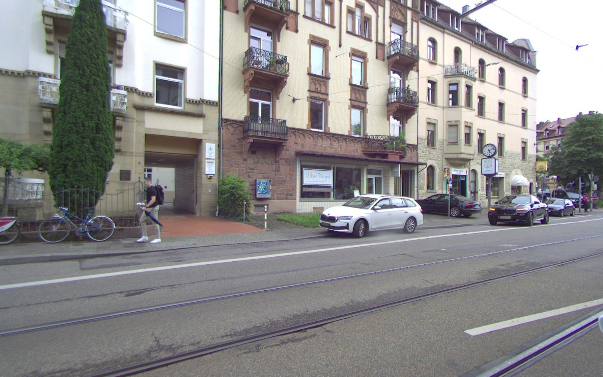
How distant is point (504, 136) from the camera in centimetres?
3430

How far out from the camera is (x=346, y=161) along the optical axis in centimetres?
2233

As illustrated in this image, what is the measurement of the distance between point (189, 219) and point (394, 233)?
890 centimetres

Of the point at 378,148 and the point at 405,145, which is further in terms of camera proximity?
the point at 405,145

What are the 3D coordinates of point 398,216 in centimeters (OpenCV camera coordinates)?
(382, 105, 1273)

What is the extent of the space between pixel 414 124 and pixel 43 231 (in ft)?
81.1

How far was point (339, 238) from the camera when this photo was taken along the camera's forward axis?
1107 cm

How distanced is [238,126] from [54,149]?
9.68 m

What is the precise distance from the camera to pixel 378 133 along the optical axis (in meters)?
24.0

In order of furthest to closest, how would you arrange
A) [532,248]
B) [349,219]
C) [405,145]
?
1. [405,145]
2. [349,219]
3. [532,248]

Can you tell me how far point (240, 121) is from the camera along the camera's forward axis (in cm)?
1803

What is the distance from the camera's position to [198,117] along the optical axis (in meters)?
16.6

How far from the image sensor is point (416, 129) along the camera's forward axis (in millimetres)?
26433

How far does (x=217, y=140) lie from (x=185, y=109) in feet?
7.27

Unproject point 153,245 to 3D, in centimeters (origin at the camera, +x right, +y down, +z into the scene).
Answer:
(-408, 152, 892)

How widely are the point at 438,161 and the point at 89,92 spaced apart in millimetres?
25832

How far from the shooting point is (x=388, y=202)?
1273 cm

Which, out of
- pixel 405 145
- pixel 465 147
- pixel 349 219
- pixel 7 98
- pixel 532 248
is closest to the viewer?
pixel 532 248

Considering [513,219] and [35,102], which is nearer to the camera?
[35,102]

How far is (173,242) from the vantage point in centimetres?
952

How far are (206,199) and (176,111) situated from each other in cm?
447

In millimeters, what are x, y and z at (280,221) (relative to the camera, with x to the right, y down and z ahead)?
(-933, 1409, 14166)
